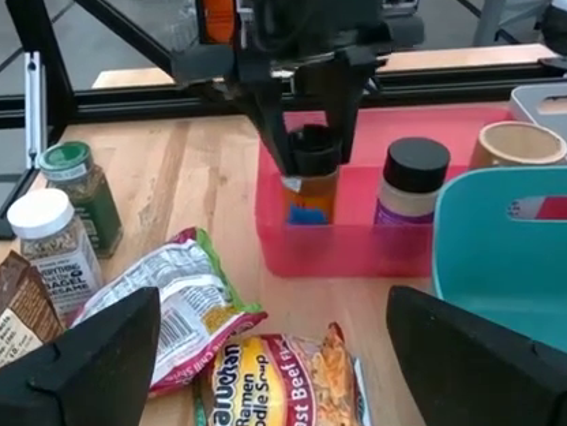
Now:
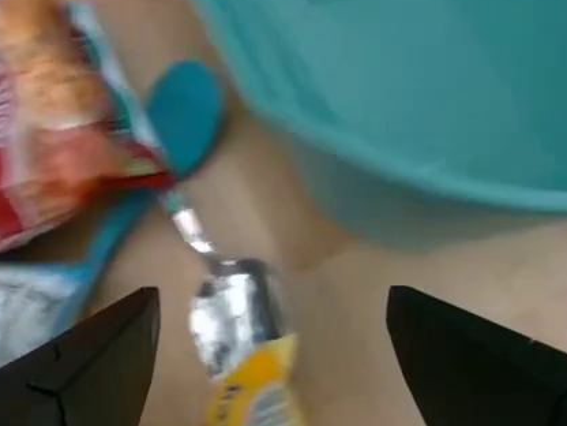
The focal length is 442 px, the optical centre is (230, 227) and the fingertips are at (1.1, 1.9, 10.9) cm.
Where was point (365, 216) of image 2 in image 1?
out of view
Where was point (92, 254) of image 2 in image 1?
out of view
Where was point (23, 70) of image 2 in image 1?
[324, 407]
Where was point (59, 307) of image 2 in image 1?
out of view
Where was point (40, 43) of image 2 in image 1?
[345, 401]
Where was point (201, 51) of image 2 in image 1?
out of view
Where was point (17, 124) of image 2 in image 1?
out of view
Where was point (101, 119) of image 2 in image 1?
out of view
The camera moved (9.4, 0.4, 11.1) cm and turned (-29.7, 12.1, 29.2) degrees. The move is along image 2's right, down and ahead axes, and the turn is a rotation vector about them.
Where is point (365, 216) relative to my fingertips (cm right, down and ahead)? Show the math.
Match in image 1: out of view, so can't triangulate
Depth by eye: about 17.5 cm
Right of the camera = (x - centre x) * depth / focal length = (365 - 230) * 17.5 / 442 = 5.3 cm
Down from the camera = (y - centre y) * depth / focal length = (216 - 227) * 17.5 / 442 = -0.4 cm
Offset = (right, down, depth) - fingertips = (5.3, -0.4, 17.5) - (1.1, 1.9, 10.9) = (4.2, -2.3, 6.6) cm
Would closing now pinch that exact spot? no
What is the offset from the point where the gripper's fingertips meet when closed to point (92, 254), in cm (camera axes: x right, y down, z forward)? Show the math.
Match in image 1: out of view, so can't triangulate
Depth by eye: about 17.7 cm
Right of the camera = (x - centre x) * depth / focal length = (92 - 230) * 17.7 / 442 = -5.5 cm
Down from the camera = (y - centre y) * depth / focal length = (254 - 227) * 17.7 / 442 = 1.1 cm
Offset = (right, down, depth) - fingertips = (-5.5, 1.1, 17.7) - (1.1, 1.9, 10.9) = (-6.6, -0.8, 6.8) cm
Would closing now pinch that exact spot? no
